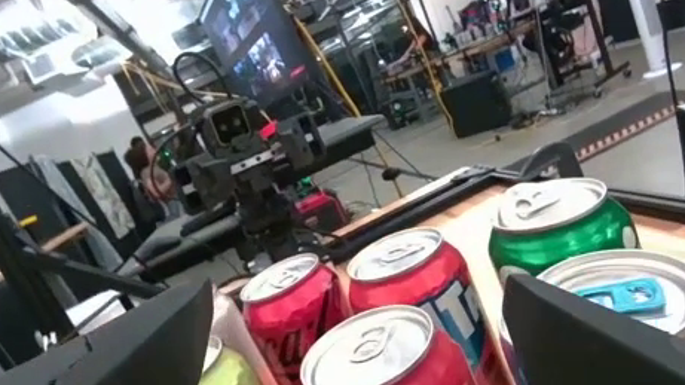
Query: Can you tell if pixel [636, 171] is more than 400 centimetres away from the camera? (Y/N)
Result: N
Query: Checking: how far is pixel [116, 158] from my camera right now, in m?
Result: 4.638 metres
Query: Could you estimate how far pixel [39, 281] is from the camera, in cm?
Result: 68.4 centimetres
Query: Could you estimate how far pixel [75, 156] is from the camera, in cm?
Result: 451.9 centimetres
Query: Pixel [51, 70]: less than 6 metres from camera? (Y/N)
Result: Y
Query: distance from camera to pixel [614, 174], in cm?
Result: 274.2 centimetres
